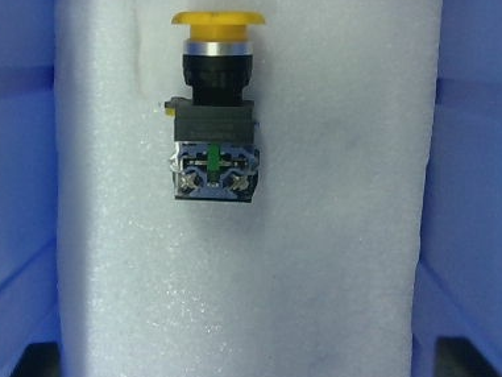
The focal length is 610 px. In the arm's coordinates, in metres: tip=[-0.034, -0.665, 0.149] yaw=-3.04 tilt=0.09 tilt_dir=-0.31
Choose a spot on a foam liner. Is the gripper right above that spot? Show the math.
Foam liner: at (227, 324)
Going straight down, the gripper lands at: (245, 238)
Gap right in the image ~ -0.009 m
Gap up in the image ~ -0.042 m
Image right, in the arm's axes = (cos(yaw), sin(yaw)) = (cos(-3.04), sin(-3.04)) = (-0.995, -0.101)
Image up, in the arm's axes = (-sin(yaw), cos(yaw)) = (0.101, -0.995)
Move = gap right * image right + gap up * image up = -0.009 * (-0.995, -0.101) + (-0.042) * (0.101, -0.995) = (0.005, 0.043) m
New position = tip + move = (-0.034, -0.665) + (0.005, 0.043) = (-0.029, -0.622) m
Distance to move = sqrt(0.005**2 + 0.043**2) = 0.043 m
Lined up (within 0.02 m)? 0.043 >= 0.02, so no
